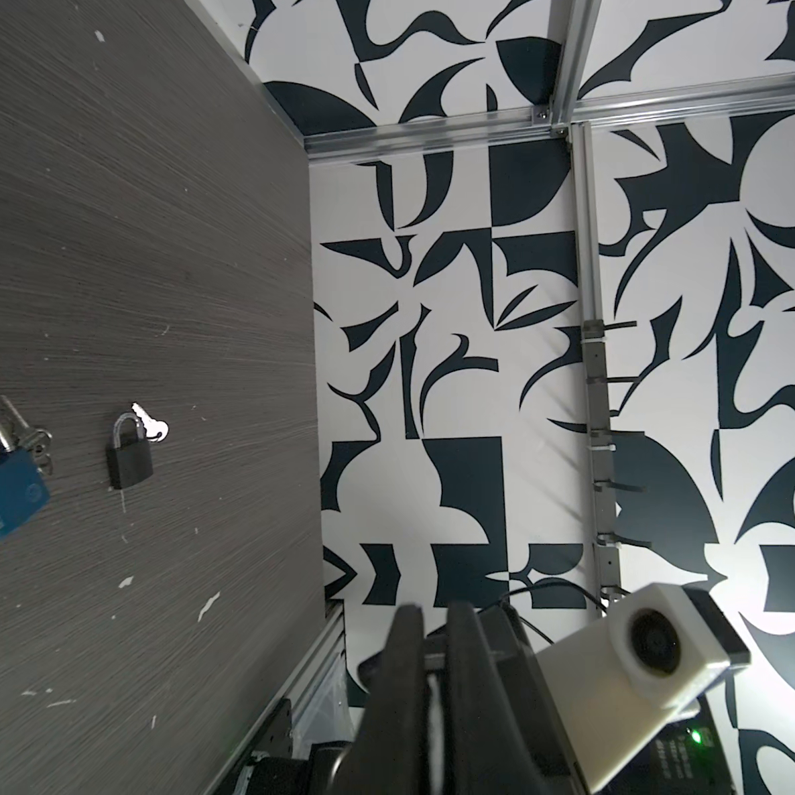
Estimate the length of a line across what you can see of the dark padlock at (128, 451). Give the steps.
Real size ≈ 5.1 cm
Edges: (122, 414), (134, 485)
Size in pixels = √((134 − 122)² + (485 − 414)²) = 72 px
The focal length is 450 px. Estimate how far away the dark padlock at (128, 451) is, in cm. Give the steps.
Depth = focal length × real size ÷ size in pixels = 450 × 5.1 ÷ 72 = 31.9 cm
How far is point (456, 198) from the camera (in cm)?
76.4
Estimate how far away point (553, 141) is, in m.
0.742
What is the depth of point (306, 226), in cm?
70.8
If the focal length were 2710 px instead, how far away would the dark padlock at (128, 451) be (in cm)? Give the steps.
Depth = focal length × real size ÷ size in pixels = 2710 × 5.1 ÷ 72 = 192.0 cm
